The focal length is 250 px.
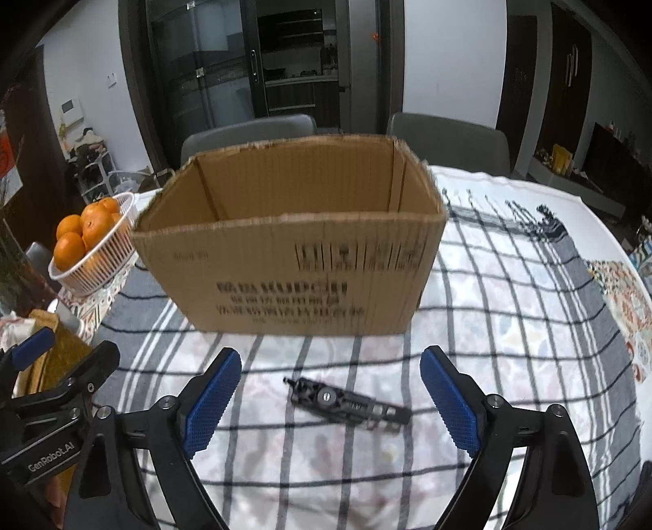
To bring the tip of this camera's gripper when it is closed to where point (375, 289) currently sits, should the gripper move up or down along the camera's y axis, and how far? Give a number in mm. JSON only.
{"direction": "up", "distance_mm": 30}

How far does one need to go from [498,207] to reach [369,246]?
1.379ft

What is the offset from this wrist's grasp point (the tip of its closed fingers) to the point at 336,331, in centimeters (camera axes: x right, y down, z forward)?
(0.6, 1.2, 10.9)

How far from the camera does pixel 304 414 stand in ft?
0.661

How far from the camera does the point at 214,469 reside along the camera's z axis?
0.534 ft

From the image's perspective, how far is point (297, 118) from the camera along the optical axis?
1.582 feet

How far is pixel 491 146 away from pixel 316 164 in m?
0.563

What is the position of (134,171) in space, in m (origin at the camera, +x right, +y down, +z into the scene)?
(-1.339, -0.750, 1.211)

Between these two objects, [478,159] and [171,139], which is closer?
[478,159]

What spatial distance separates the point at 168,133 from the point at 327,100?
2.061m

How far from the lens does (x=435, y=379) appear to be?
0.097 meters

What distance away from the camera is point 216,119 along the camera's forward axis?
117.3 centimetres

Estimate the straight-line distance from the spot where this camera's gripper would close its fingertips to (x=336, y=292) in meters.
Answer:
0.064

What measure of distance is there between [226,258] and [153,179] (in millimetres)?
1710

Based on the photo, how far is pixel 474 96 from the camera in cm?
90.4

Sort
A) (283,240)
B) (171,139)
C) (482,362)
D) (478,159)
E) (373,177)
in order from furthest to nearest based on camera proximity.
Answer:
(171,139)
(478,159)
(373,177)
(482,362)
(283,240)

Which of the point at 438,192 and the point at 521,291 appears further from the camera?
the point at 521,291

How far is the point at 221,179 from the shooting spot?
0.259m

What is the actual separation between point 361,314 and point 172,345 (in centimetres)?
22.0

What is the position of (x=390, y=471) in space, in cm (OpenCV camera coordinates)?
(5.1, 16.0, 16.3)

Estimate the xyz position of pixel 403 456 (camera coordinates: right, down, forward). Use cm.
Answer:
(6.3, 15.1, 17.0)

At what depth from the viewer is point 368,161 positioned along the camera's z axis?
24.5 cm

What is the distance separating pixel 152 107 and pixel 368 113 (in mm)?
1369

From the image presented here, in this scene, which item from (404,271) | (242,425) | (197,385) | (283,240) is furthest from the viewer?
(242,425)

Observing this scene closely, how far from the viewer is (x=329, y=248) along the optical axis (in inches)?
5.96

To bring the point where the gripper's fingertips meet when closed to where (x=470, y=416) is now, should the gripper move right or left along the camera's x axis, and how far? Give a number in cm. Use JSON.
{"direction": "right", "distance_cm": 4.5}

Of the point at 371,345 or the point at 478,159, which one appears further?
the point at 478,159
